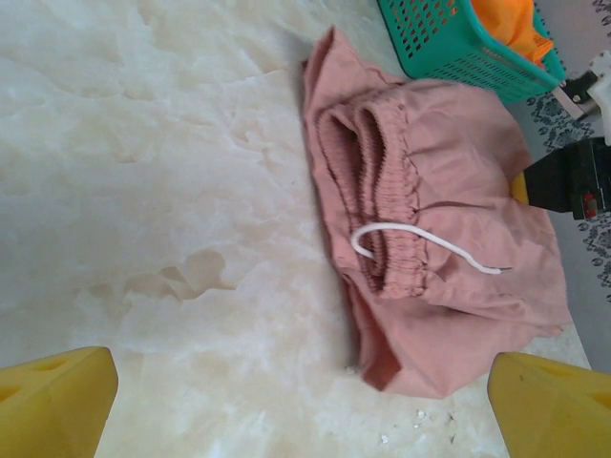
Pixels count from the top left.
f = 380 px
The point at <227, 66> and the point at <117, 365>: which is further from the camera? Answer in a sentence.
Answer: I think the point at <227, 66>.
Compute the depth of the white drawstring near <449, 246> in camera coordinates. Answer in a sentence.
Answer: The white drawstring near <449, 246> sits about 30.2 centimeters away.
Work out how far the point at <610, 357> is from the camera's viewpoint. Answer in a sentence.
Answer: It's roughly 58.5 centimeters from the lens.
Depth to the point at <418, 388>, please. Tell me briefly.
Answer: About 25.7 centimeters.
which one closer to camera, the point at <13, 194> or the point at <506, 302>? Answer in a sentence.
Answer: The point at <13, 194> is closer to the camera.
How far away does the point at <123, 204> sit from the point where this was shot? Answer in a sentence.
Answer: The depth is 20.4 centimeters.
